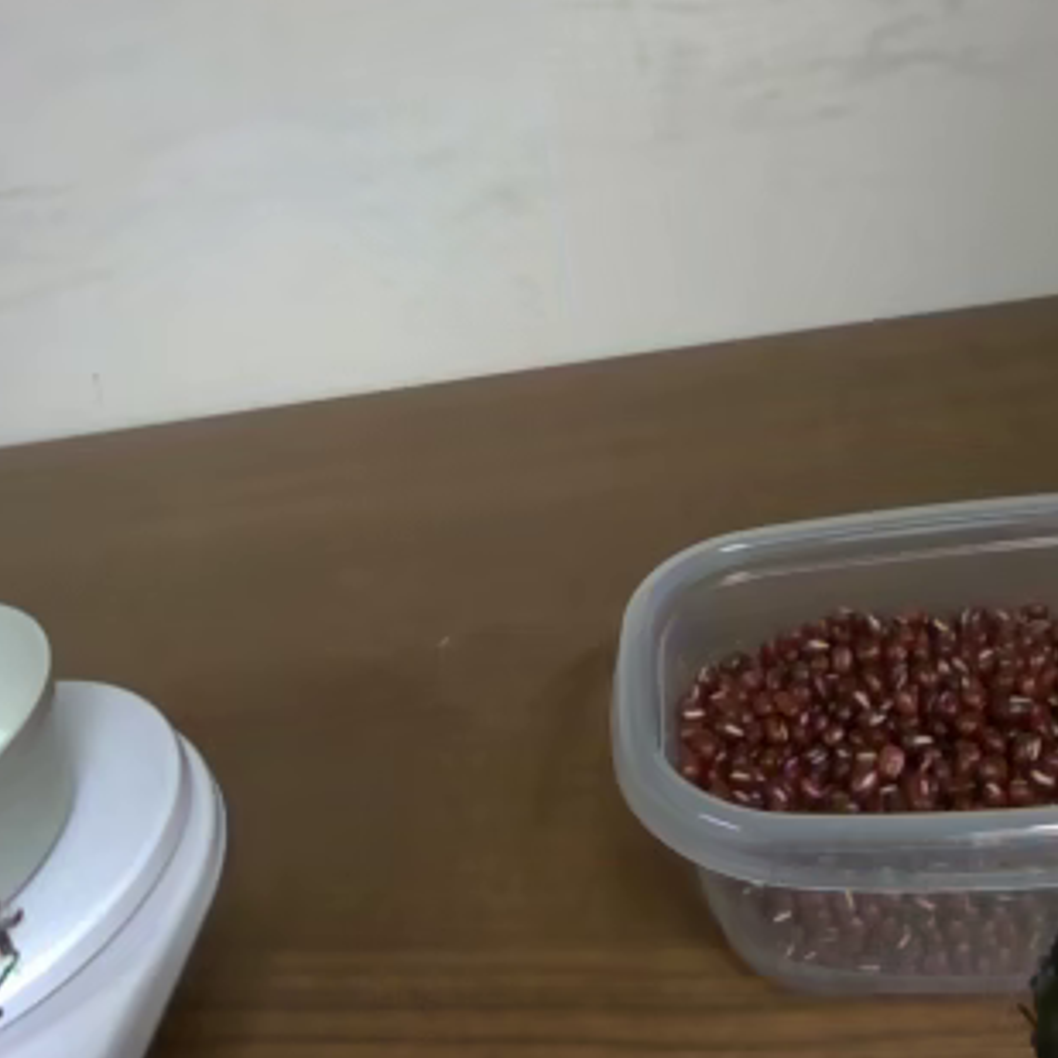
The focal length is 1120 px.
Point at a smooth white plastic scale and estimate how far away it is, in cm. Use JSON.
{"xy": [114, 902], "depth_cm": 28.5}
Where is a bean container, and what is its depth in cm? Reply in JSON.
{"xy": [874, 902], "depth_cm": 23.0}
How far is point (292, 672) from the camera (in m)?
0.422
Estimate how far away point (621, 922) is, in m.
0.296
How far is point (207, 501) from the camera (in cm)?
56.3
